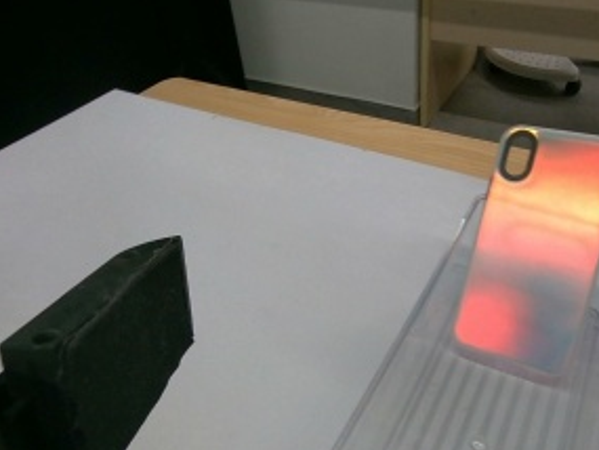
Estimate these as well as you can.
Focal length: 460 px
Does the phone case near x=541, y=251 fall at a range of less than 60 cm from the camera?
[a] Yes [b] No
a
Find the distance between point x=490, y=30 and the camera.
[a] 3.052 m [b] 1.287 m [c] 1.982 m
b
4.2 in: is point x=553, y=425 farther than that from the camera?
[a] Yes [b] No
a
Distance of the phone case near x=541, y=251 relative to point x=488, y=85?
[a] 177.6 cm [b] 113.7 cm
a
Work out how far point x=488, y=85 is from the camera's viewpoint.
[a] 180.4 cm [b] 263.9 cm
a
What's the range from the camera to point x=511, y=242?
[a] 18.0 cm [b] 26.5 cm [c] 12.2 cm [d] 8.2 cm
b
